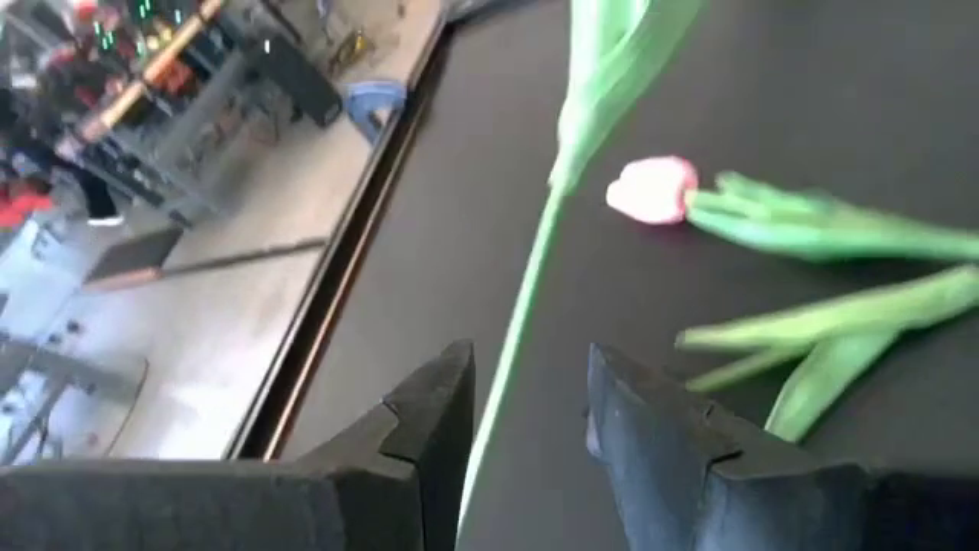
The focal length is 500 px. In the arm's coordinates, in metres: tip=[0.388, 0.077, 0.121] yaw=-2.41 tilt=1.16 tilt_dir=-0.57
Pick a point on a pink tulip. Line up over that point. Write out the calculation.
Pink tulip: at (658, 178)
Spot straight below the gripper: (696, 517)
Error right in the picture ≈ 0.031 m (measured in the arm's xy plane; from this camera angle, the point appears left of the landing spot)
Error up in the picture ≈ 0.156 m
Picture right, in the arm's axes = (cos(yaw), sin(yaw)) = (cos(-2.41), sin(-2.41)) = (-0.744, -0.668)
Picture up, in the arm's axes = (-sin(yaw), cos(yaw)) = (0.668, -0.744)
Move = error right * picture right + error up * picture up = 0.031 * (-0.744, -0.668) + 0.156 * (0.668, -0.744) = (0.081, -0.137) m
New position = tip + move = (0.388, 0.077) + (0.081, -0.137) = (0.469, -0.060) m
Distance to move = sqrt(0.081^2 + (-0.137)^2) = 0.159 m
Already lined up (within 0.02 m)? 0.159 >= 0.02, so no
